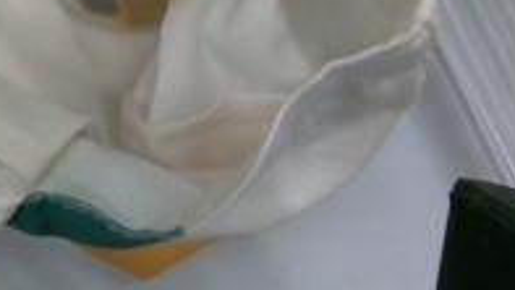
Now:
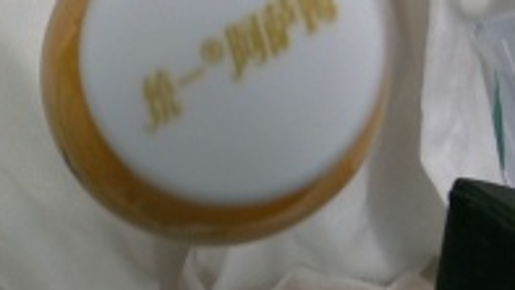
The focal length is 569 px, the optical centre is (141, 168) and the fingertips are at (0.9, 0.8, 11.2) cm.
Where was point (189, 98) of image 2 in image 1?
out of view
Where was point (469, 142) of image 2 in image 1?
out of view
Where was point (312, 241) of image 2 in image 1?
[233, 53]
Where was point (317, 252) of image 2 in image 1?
[241, 66]
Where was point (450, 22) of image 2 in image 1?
out of view
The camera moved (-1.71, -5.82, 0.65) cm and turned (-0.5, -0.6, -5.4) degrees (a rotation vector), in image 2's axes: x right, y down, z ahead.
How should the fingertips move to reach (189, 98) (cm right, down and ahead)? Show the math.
In image 1: out of view, so can't triangulate
Depth by eye ≈ 10.0 cm
Right of the camera = (x − centre x) × depth / focal length = (189 − 141) × 10.0 / 569 = 0.8 cm
Down from the camera = (y − centre y) × depth / focal length = (98 − 168) × 10.0 / 569 = -1.2 cm
Offset = (right, down, depth) − fingertips = (0.8, -1.2, 10.0) − (0.9, 0.8, 11.2) = (-0.1, -2.0, -1.2) cm
If I closed now, would that point be between the fingertips? no
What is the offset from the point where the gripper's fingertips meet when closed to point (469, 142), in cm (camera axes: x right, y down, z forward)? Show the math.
In image 1: out of view, so can't triangulate
Depth by eye ≈ 15.3 cm
Right of the camera = (x − centre x) × depth / focal length = (469 − 141) × 15.3 / 569 = 8.8 cm
Down from the camera = (y − centre y) × depth / focal length = (142 − 168) × 15.3 / 569 = -0.7 cm
Offset = (right, down, depth) − fingertips = (8.8, -0.7, 15.3) − (0.9, 0.8, 11.2) = (7.9, -1.5, 4.1) cm
If I closed now, would that point be between the fingertips? no
